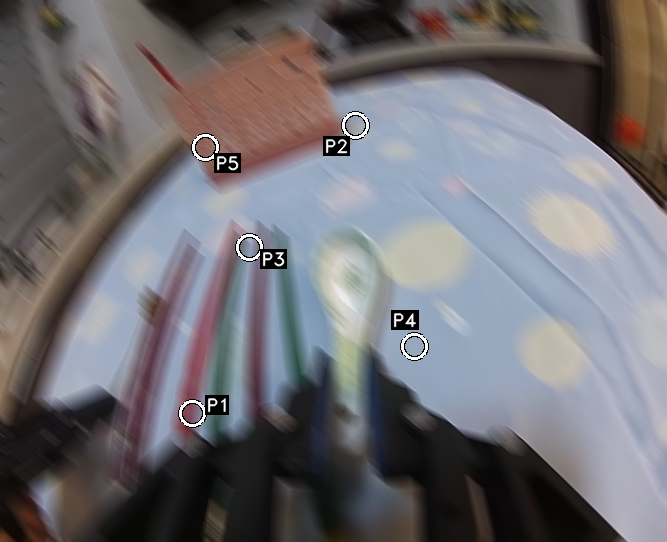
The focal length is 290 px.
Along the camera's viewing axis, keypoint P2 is 35.3 cm out.
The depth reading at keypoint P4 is 13.1 cm.
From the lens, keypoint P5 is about 31.4 cm away.
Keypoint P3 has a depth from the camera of 22.8 cm.
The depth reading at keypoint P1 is 13.8 cm.
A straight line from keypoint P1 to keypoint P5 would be 30.0 cm long.
